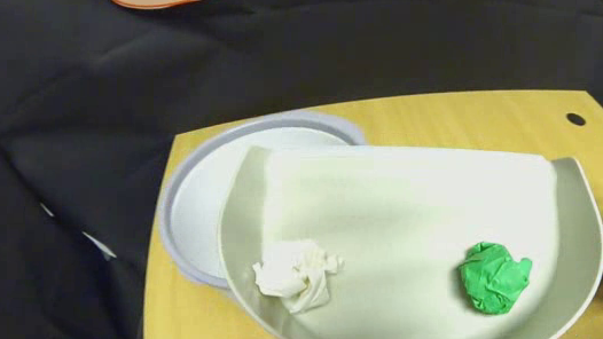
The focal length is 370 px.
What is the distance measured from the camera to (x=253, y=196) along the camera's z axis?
18.4 centimetres

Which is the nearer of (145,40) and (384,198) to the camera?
(384,198)

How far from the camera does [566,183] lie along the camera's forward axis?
0.492 feet

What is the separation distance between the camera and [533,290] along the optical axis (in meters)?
0.132

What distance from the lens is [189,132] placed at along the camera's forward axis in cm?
62.6

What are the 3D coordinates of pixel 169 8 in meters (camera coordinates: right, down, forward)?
(-0.203, -0.262, 0.451)

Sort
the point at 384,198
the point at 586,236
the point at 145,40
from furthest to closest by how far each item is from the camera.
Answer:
1. the point at 145,40
2. the point at 384,198
3. the point at 586,236

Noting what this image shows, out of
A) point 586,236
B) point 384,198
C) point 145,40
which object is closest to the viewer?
point 586,236

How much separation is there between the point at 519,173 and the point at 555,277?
0.065 meters

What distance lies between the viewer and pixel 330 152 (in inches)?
7.53

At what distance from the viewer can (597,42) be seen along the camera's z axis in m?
0.458

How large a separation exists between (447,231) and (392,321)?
2.17 inches

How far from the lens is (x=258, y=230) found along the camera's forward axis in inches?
7.03

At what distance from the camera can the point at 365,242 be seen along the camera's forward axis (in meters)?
0.168

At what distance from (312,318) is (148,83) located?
525 mm

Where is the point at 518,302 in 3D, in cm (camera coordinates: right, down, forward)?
(9.4, 6.5, 13.0)

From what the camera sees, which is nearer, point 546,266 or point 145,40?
point 546,266

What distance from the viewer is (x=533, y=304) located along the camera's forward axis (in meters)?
0.127

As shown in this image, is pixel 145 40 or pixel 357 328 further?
pixel 145 40

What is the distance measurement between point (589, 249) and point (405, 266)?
0.087 m

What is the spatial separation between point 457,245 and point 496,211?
0.029 m

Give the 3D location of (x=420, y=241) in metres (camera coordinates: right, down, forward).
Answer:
(0.055, 0.038, 0.161)

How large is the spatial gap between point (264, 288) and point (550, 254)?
136mm
